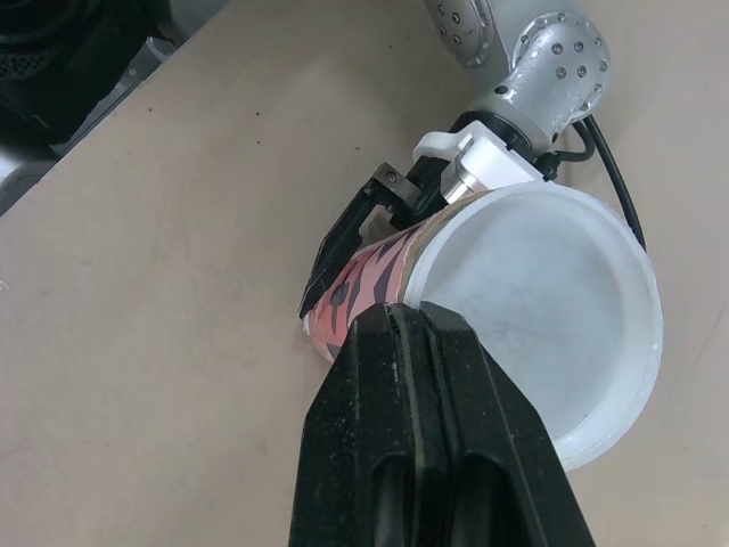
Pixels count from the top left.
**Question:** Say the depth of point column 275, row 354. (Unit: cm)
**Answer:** 23.5

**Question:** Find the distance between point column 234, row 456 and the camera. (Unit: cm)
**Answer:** 22.6

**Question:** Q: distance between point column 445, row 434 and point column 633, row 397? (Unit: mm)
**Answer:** 76

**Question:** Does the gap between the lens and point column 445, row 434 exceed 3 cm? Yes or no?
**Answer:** Yes.

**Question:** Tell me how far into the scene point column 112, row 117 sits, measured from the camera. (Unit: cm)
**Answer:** 21.8

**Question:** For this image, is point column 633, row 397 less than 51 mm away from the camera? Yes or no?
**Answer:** No.

